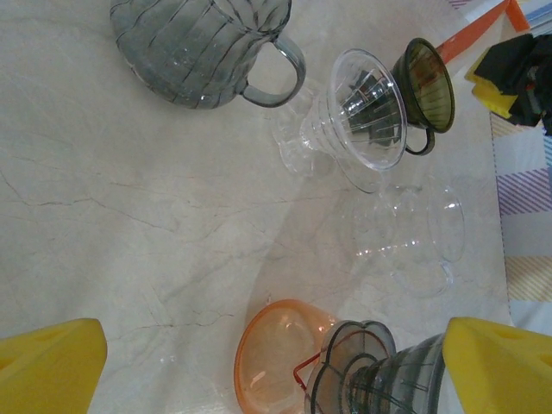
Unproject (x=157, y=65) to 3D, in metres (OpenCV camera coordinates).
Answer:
(-0.076, -0.095, 0.225)

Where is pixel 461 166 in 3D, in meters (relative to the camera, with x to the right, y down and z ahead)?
(0.334, -0.074, 0.590)

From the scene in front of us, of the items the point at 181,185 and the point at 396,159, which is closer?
the point at 181,185

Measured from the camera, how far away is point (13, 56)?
0.661 feet

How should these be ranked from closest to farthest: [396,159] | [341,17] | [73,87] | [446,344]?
[446,344], [73,87], [396,159], [341,17]

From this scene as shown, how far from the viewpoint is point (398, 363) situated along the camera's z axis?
0.184m

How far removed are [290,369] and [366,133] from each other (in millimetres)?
232

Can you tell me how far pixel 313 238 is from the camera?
1.112 ft

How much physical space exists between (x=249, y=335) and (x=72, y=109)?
0.687 feet

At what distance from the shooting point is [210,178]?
0.902 feet

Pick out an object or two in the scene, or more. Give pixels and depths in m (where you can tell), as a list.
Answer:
- pale marble-patterned tabletop (130, 216): 0.232 m
- round orange plastic saucer (276, 354): 0.291 m
- ribbed grey glass dripper (362, 379)

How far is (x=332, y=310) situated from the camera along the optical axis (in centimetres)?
34.3

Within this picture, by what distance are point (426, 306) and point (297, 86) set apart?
14.21 inches

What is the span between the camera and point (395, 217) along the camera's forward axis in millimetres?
436

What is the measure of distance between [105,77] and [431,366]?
26.2cm

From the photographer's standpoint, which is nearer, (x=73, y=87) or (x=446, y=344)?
(x=446, y=344)

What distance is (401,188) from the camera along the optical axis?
454mm

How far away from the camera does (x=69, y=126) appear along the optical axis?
0.215 meters
